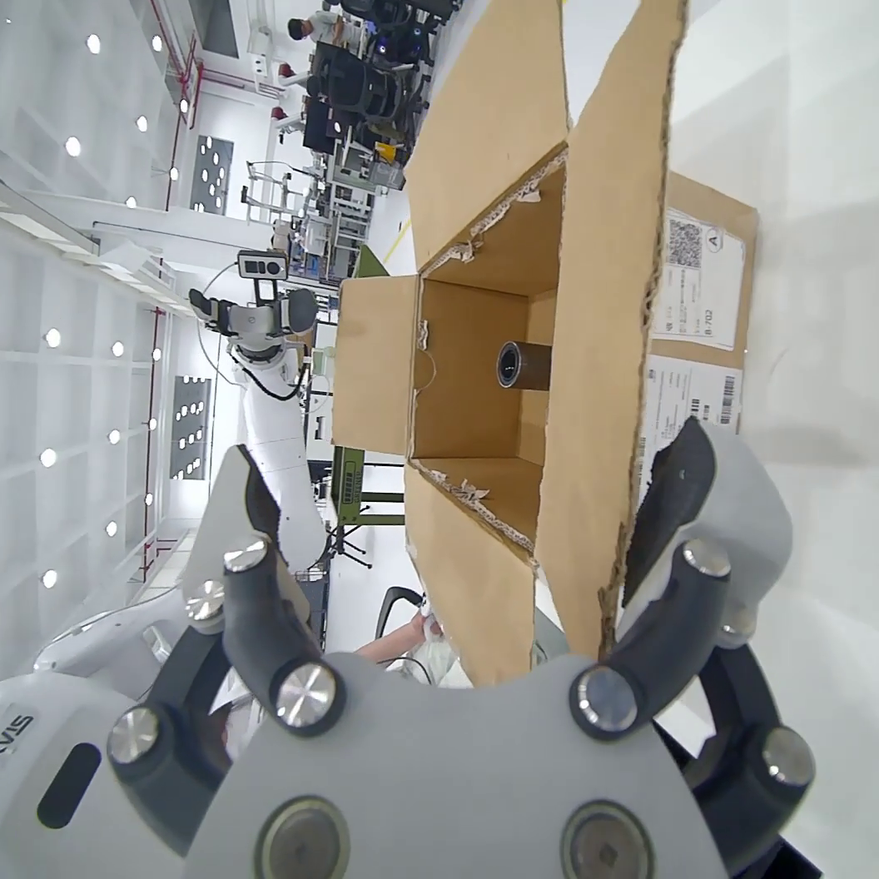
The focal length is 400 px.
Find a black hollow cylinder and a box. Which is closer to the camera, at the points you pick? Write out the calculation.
Black hollow cylinder: pixel (524, 365), depth ≈ 41.5 cm
Box: pixel (539, 224), depth ≈ 30.0 cm
Comparison: 30.0 < 41.5
Answer: box
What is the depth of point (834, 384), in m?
0.221
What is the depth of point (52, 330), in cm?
438.6
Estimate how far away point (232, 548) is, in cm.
8.0
